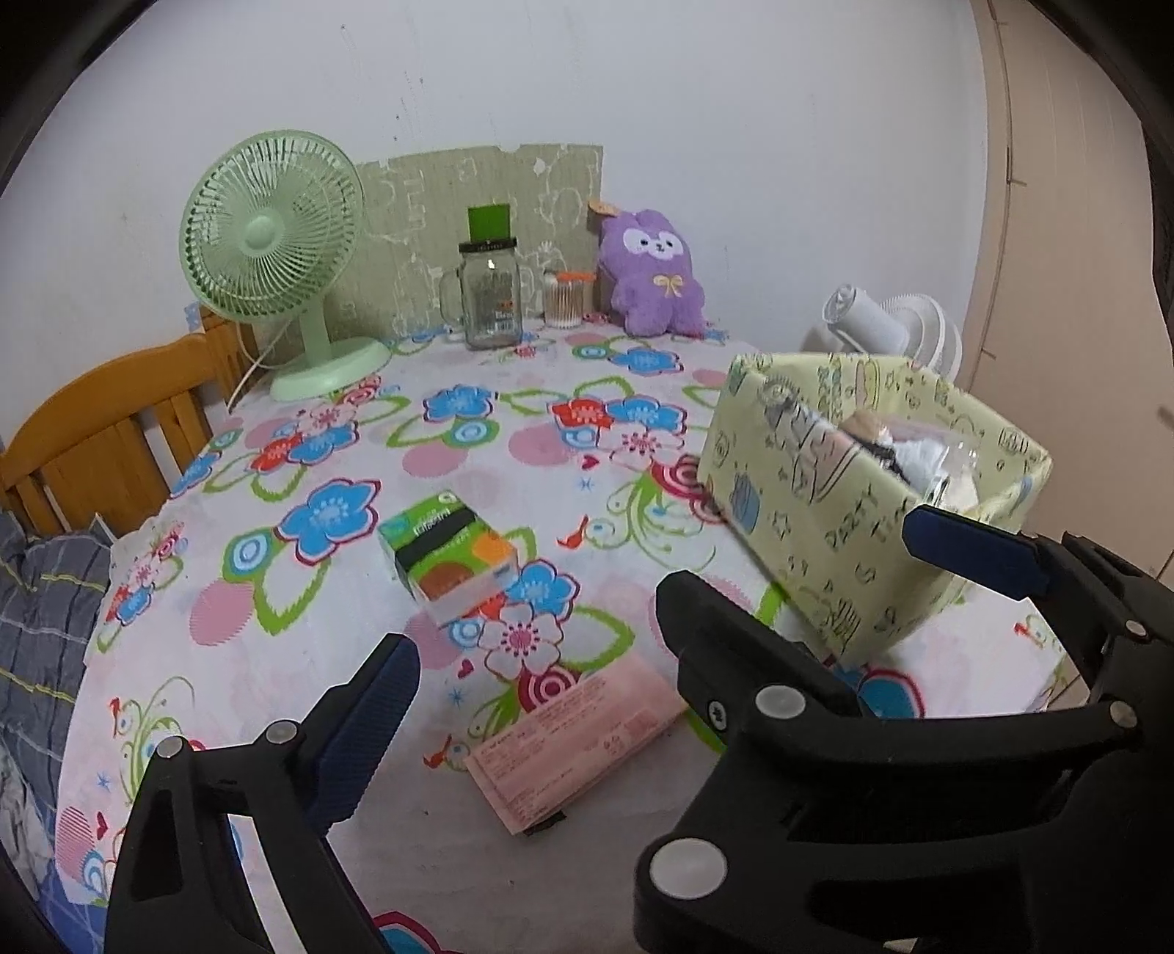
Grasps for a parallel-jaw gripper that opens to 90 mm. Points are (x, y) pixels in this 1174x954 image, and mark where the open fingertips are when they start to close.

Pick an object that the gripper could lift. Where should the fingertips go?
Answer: [[387, 594], [499, 530]]

